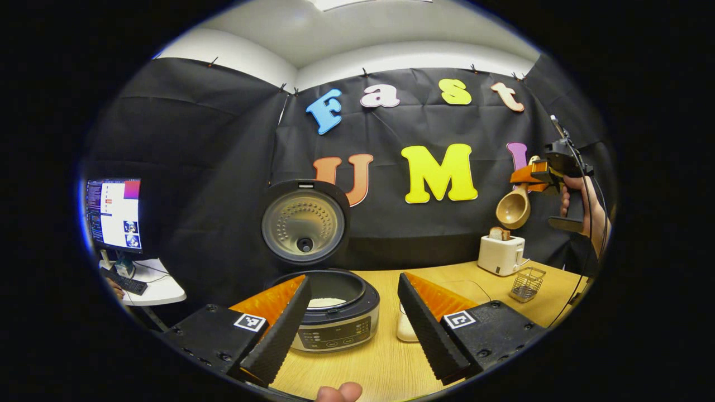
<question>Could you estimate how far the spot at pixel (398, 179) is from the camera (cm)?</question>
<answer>78.1cm</answer>
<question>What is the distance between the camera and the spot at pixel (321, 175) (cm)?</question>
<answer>90.7cm</answer>
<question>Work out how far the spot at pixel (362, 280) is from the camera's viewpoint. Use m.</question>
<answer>0.341m</answer>
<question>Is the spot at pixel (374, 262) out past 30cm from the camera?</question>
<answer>Yes</answer>
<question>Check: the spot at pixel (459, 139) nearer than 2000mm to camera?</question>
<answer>Yes</answer>
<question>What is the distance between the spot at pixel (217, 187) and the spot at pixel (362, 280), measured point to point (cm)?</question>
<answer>82.8cm</answer>
